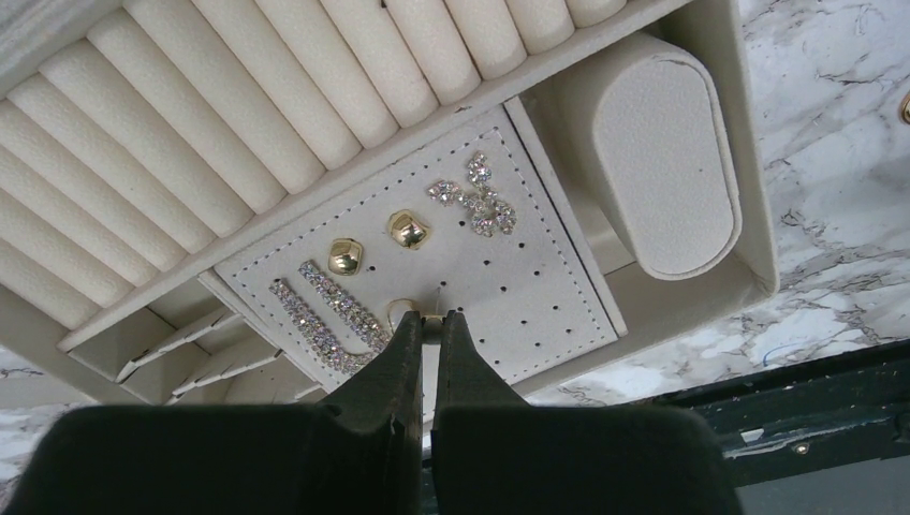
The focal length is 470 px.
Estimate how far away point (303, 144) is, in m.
0.13
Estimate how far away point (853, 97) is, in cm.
20.3
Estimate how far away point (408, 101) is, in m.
0.12
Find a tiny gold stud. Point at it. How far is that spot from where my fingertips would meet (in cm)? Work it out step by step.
Where the fingertips would meet: at (436, 321), depth ≈ 14.9 cm
Tiny gold stud: at (346, 254), depth ≈ 14.2 cm
Forward = object depth − fingertip depth = 14.2 − 14.9 = -0.7 cm
Right of the fingertips ≈ -2.7 cm
Down from the fingertips ≈ -2.1 cm
Distance = √(forward² + right² + down²) = √((-0.7)² + (-2.7)² + (-2.1)²) = 3.5 cm
